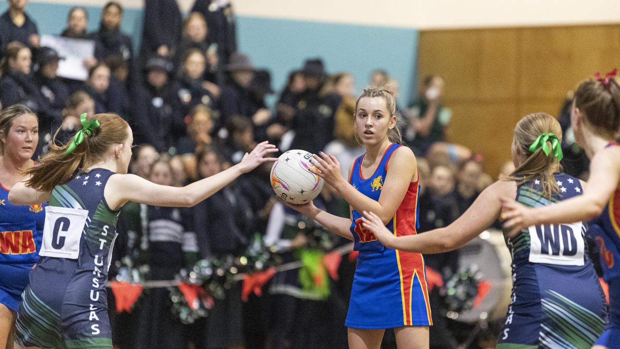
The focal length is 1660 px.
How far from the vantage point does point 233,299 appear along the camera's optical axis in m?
17.1

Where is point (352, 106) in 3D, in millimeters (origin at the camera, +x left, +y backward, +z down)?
(-506, -19844, -813)

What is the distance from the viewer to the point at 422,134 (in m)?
24.5

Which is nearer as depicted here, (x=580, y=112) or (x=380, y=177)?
(x=580, y=112)

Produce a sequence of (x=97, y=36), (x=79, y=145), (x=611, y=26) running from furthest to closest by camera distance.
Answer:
(x=611, y=26) > (x=97, y=36) > (x=79, y=145)

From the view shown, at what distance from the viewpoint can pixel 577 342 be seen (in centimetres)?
810

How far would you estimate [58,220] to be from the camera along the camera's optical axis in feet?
29.3

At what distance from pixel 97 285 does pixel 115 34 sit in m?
11.0

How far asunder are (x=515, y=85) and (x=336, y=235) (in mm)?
9784

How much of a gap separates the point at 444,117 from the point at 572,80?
255 centimetres

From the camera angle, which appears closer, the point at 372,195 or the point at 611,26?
the point at 372,195

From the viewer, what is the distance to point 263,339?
1836 cm

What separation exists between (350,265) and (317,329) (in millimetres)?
783

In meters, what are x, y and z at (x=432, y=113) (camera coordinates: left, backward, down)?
(-1.83, -24.84, -0.92)

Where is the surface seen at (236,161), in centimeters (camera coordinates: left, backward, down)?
(83, -1886, -15)

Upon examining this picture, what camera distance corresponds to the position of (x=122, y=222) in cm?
1538

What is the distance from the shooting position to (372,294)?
31.7 ft

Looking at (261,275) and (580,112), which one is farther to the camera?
(261,275)

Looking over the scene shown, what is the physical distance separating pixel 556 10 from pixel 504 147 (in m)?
2.32

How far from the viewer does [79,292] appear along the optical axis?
28.5ft

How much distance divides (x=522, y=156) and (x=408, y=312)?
4.41 feet

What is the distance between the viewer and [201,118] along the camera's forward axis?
61.7 feet

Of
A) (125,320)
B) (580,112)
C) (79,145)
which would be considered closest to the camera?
(580,112)
